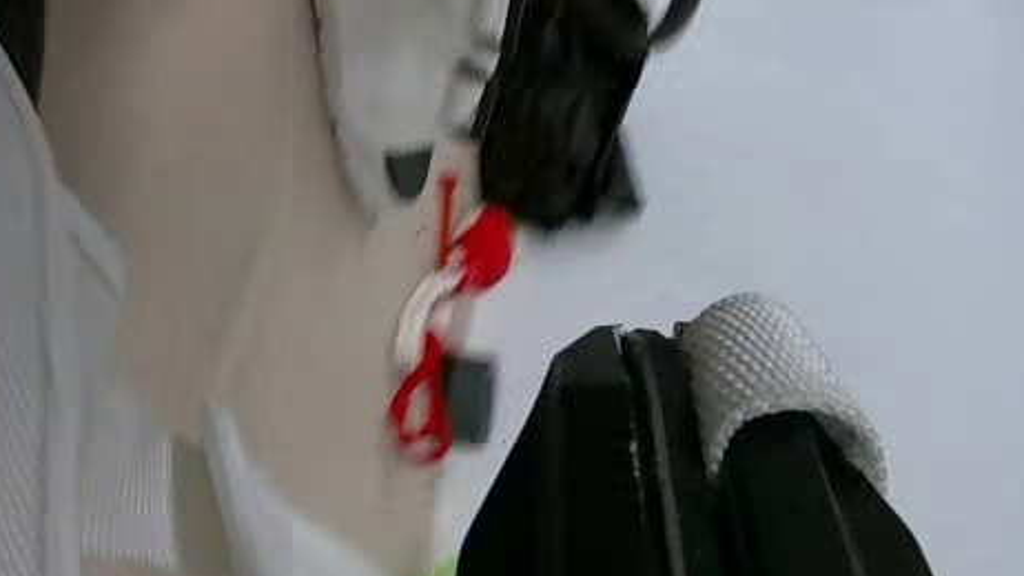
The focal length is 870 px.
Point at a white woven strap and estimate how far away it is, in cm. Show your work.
Pixel: (768, 368)
Opposite edges: (698, 421), (845, 388)
Size in the image = √((845 - 698)² + (421 - 388)²) = 151 px
True size ≈ 1.2 cm
Distance from the camera = focal length · true size / size in the image = 870 · 1.2 / 151 = 6.9 cm
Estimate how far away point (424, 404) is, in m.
0.537
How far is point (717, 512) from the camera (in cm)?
6.5
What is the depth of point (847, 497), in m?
0.064
